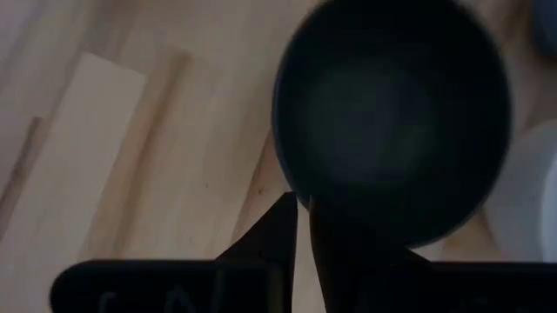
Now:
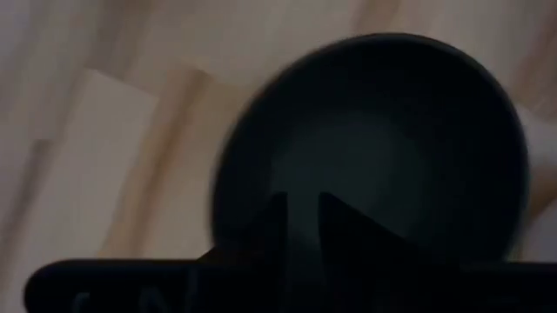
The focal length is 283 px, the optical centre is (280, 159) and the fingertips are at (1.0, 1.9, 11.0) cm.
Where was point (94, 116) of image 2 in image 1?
[87, 95]
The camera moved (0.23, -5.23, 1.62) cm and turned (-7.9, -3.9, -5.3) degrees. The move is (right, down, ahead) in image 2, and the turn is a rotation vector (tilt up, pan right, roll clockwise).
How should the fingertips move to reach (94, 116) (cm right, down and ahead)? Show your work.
Match in image 1: (87, 95)
Lens distortion: small
With the camera's turn undone = (87, 95) rotated by (7.9, 3.9, 5.3) degrees = (115, 39)
Shift in y = 39 - 116 = -77 px
Pixels from centre = 39 - 159 = -120 px
Depth = (focal length · move down - pixels from centre · move ahead) / shift = (283 · (-5.23) - (-120) · 1.62) / (-77) = (-1480.09 - (-194.4)) / (-77) = -1285.69 / (-77) = 16.7 cm
Right of the camera ≈ -11.1 cm
Down from the camera ≈ -2.6 cm
From the fingertips = (right, down, depth) - fingertips = (-11.1, -2.6, 16.7) - (1.0, 1.9, 11.0) = (-12.1, -4.5, 5.7) cm
Between the fingers? no
